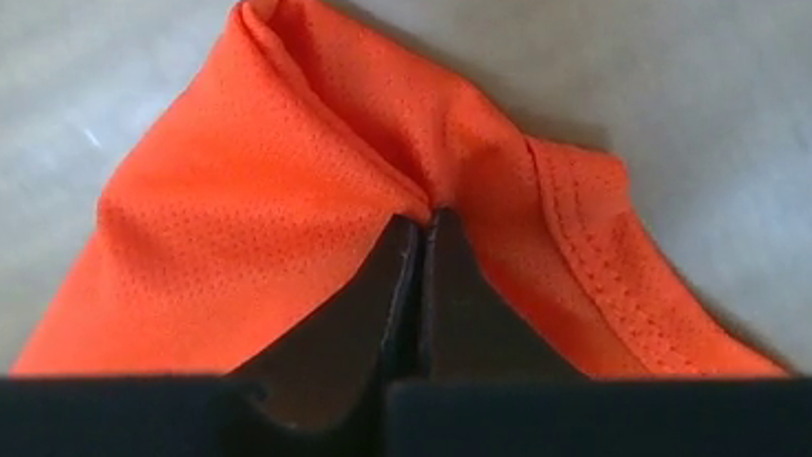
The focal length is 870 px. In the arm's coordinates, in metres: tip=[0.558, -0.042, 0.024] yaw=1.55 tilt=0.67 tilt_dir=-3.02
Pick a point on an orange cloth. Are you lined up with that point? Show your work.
Orange cloth: pixel (314, 129)
Spot straight below the gripper: (429, 217)
Gap right in the picture ≈ -0.017 m
Gap up in the picture ≈ 0.019 m
Picture right, in the arm's axes = (cos(yaw), sin(yaw)) = (cos(1.55), sin(1.55)) = (0.021, 1.000)
Picture up, in the arm's axes = (-sin(yaw), cos(yaw)) = (-1.000, 0.021)
Move = gap right × picture right + gap up × picture up = -0.017 × (0.021, 1.000) + 0.019 × (-1.000, 0.021) = (-0.019, -0.017) m
Target = tip + move = (0.558, -0.042) + (-0.019, -0.017) = (0.539, -0.059) m
Distance to move = √((-0.019)² + (-0.017)²) = 0.025 m
Lined up (within 0.02 m)? 0.025 ≥ 0.02, so no
